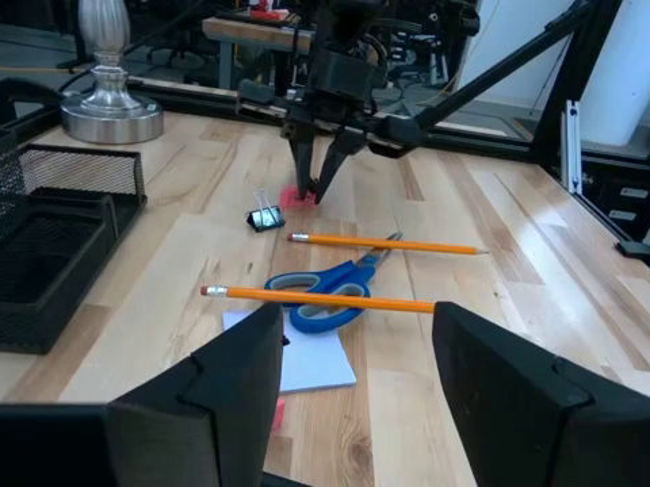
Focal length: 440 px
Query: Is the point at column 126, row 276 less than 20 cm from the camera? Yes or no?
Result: No
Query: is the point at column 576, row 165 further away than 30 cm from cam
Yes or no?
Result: Yes
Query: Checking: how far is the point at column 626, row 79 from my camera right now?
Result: Approximately 398 cm
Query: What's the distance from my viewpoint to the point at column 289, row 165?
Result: Approximately 58 cm
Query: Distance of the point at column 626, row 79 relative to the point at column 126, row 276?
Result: Approximately 489 cm
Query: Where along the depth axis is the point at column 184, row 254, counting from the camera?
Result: Approximately 37 cm
